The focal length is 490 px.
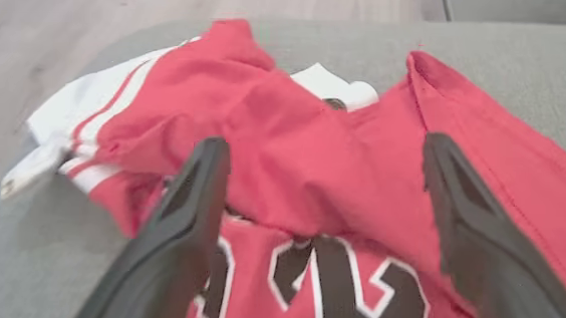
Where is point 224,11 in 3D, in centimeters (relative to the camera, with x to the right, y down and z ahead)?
(-12.5, -31.6, 103.7)

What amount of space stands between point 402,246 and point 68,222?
0.550 feet

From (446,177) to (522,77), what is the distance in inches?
9.80

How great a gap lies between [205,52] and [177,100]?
0.127 ft

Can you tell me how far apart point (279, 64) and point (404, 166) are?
0.407 ft

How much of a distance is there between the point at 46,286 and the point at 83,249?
22 millimetres

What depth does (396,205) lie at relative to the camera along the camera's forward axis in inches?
7.85

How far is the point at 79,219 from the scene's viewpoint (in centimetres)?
25.8

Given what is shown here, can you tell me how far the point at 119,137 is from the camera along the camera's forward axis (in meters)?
0.228

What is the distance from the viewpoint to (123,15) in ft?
3.437

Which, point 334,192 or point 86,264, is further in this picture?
point 86,264

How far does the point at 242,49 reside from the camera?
0.282 m

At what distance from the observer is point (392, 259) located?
0.622ft

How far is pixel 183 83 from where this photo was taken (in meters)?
0.256

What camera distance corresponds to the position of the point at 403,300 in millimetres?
178

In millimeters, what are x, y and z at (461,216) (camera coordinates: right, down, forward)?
(30, 9, 80)

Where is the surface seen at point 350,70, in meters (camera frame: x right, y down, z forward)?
(0.045, -0.059, 0.320)

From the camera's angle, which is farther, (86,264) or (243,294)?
(86,264)

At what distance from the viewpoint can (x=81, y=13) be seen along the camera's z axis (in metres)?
1.060
